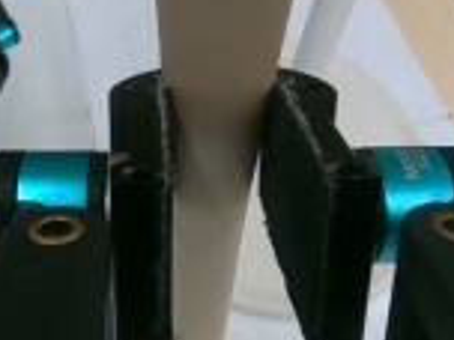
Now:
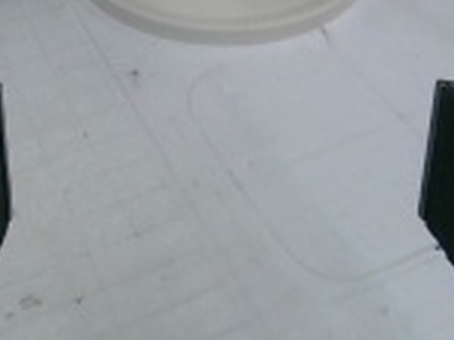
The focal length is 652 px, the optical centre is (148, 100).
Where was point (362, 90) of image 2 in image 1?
out of view
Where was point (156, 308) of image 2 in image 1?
out of view
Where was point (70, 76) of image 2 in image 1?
hidden
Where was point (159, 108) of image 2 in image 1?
out of view
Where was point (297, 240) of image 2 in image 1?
out of view
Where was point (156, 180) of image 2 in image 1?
out of view
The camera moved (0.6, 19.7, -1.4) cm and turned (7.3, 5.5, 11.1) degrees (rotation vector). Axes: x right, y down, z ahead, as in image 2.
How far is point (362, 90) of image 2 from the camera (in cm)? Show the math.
Match in image 1: out of view, so can't triangulate
Depth by eye ≈ 35.5 cm
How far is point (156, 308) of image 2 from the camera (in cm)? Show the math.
Match in image 1: out of view, so can't triangulate
Depth by eye ≈ 27.0 cm
